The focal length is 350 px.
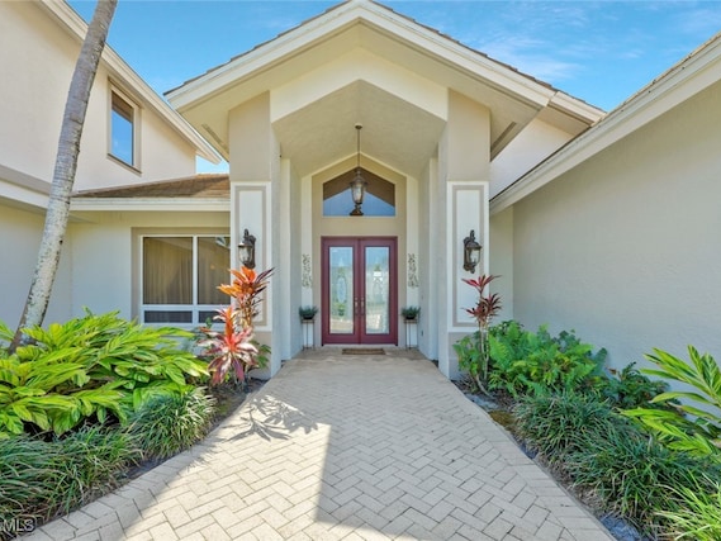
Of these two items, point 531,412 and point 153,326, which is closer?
point 531,412

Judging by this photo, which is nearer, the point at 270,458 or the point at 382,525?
the point at 382,525

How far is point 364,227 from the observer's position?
8.66 meters

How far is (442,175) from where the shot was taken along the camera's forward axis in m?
6.06

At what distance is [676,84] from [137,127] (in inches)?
447

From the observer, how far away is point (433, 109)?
5803 mm

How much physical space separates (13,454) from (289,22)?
767 centimetres

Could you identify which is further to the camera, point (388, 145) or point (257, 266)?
point (388, 145)

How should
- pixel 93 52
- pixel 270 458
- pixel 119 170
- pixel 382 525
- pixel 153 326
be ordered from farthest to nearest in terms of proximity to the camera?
pixel 119 170 > pixel 153 326 > pixel 93 52 > pixel 270 458 > pixel 382 525

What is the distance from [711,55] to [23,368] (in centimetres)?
640

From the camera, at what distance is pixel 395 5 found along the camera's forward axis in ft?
18.9

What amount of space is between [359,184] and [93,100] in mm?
6649

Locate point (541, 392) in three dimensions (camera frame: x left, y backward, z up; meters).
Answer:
(-2.14, -4.14, -1.43)

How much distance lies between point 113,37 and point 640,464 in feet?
38.1

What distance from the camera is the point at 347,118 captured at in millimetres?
6669

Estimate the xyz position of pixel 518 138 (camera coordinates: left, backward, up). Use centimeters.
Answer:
(-348, -770, 291)

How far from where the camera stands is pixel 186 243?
25.0 feet

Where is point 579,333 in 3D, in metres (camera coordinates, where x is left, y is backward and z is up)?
(-3.46, -5.55, -1.00)

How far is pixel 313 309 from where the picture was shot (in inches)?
325

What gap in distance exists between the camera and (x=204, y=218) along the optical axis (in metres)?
7.30

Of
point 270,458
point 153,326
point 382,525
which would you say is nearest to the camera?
point 382,525

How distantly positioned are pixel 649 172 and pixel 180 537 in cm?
585

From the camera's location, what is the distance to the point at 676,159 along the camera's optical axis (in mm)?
3899
